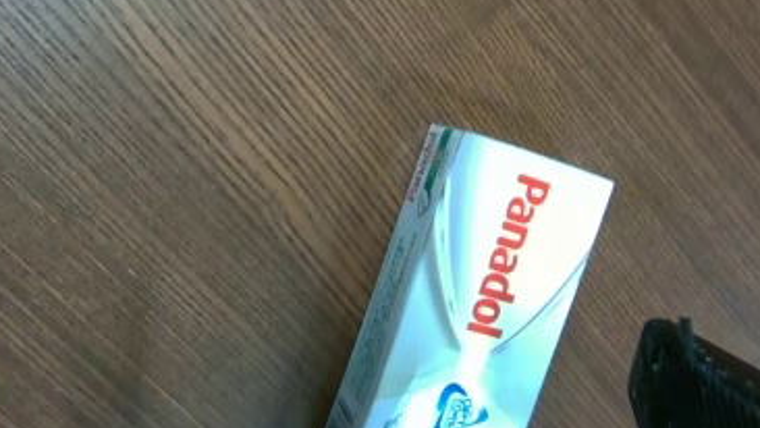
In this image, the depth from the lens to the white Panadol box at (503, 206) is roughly 19.0 centimetres.
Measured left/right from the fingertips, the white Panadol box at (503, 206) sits 5.4 centimetres right.
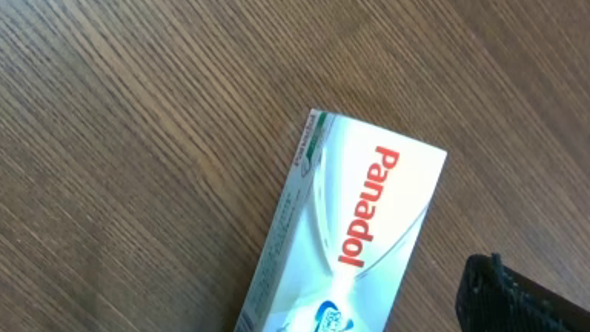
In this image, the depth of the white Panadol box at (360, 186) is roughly 19.0 centimetres.
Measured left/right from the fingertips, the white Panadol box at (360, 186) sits 5.3 centimetres right.
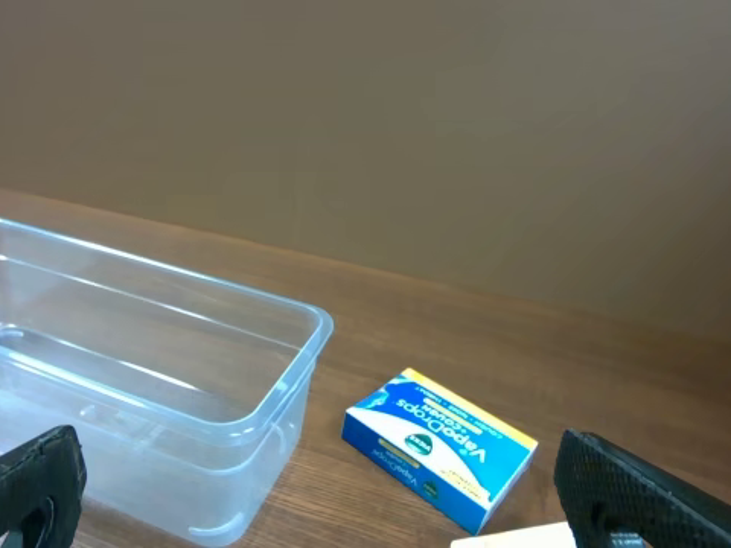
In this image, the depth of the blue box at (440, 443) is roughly 33.1 centimetres.
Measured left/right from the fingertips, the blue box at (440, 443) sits 7.1 centimetres right.
